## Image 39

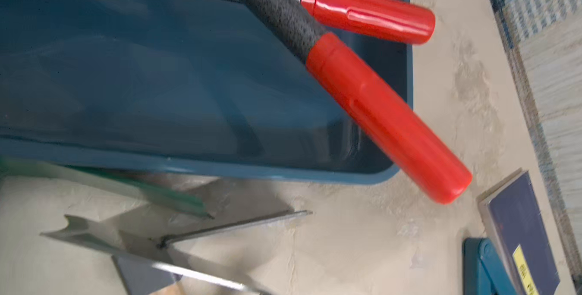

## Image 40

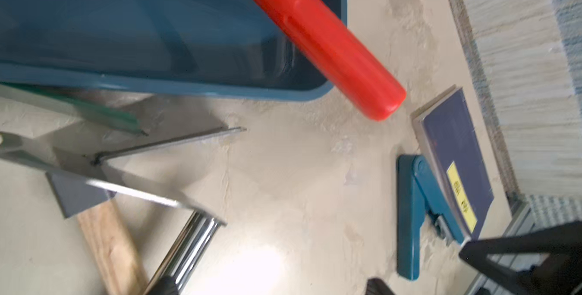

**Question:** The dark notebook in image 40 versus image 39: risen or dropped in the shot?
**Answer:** risen

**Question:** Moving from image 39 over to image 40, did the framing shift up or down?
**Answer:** down

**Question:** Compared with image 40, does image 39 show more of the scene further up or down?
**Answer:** up

